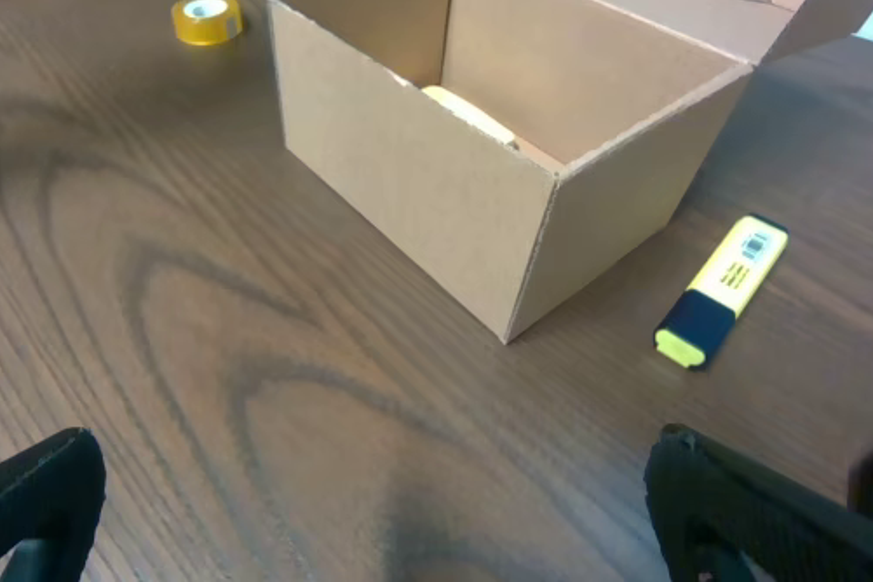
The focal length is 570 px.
Suppose each object is pasted where the other one was. Is the lid at (x=762, y=6) now to the right or left of the yellow tape roll at (x=204, y=14)?
=> left
If I flick the yellow highlighter at (x=692, y=331) sideways toward whichever left-or-right border of the image is closest, does it go left or right?
=> right
Calling sorted(objects, key=lambda o: o.y) on pixel coordinates with y pointing down, which is last, the yellow highlighter at (x=692, y=331) or the yellow tape roll at (x=204, y=14)?
=> the yellow highlighter
If a printed copy of the photo were rotated by 180 degrees twice, where would the yellow tape roll at (x=204, y=14) be, left or right?
=> left
Would the centre of the photo get closer to the yellow highlighter at (x=692, y=331) if the yellow highlighter at (x=692, y=331) were nudged slightly rightward?
=> no
Which would a lidar pulse from the camera bounce back from sooner: the yellow tape roll at (x=204, y=14) or the lid at (x=762, y=6)?
=> the lid
